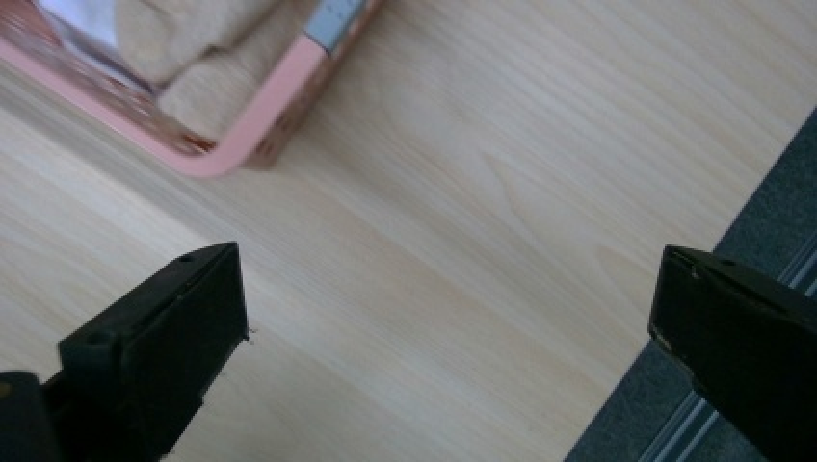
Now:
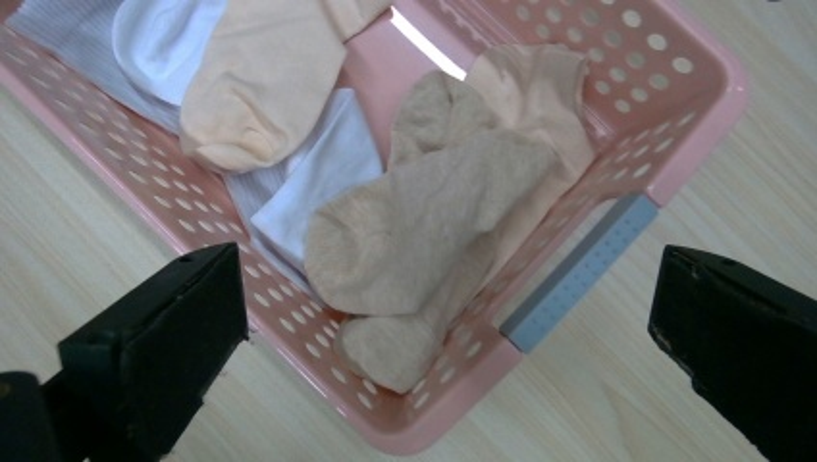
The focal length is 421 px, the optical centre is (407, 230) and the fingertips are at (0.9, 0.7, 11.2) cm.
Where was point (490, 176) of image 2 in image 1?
out of view
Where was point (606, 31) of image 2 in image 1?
out of view
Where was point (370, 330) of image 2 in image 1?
[182, 82]
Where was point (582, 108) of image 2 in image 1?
out of view
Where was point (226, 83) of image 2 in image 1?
out of view
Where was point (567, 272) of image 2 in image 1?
out of view
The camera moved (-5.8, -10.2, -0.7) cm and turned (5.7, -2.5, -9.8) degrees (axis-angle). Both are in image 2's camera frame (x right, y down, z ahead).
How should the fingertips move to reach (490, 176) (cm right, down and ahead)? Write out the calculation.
Match in image 1: out of view, so can't triangulate
Depth: about 21.7 cm
Right of the camera = (x - centre x) * depth / focal length = (490 - 407) * 21.7 / 421 = 4.3 cm
Down from the camera = (y - centre y) * depth / focal length = (176 - 230) * 21.7 / 421 = -2.8 cm
From the fingertips = (right, down, depth) - fingertips = (4.3, -2.8, 21.7) - (0.9, 0.7, 11.2) = (3.4, -3.5, 10.5) cm
If I closed now, would that point be between the fingertips? no
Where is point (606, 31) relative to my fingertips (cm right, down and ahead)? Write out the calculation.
Match in image 1: out of view, so can't triangulate
Depth: about 20.0 cm
Right of the camera: about 9.5 cm
Down from the camera: about -9.6 cm
From the fingertips = (right, down, depth) - fingertips = (9.5, -9.6, 20.0) - (0.9, 0.7, 11.2) = (8.6, -10.3, 8.8) cm
If I closed now, would that point be between the fingertips? no
